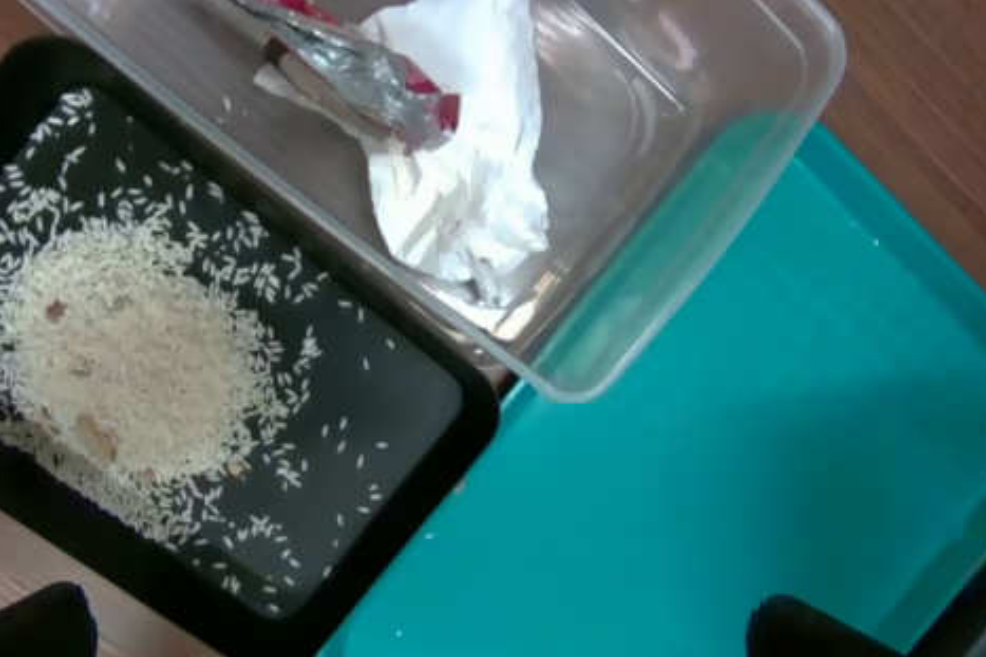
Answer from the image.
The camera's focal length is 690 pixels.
Operator: How far left/right must the TCP travel to sit in line with the matte black tray at (353, 529), in inches?
Robot: 1.5 to the left
Operator: How far should the end effector advance along its axis to be level with the matte black tray at (353, 529), in inches? Digits only.
Robot: 8.9
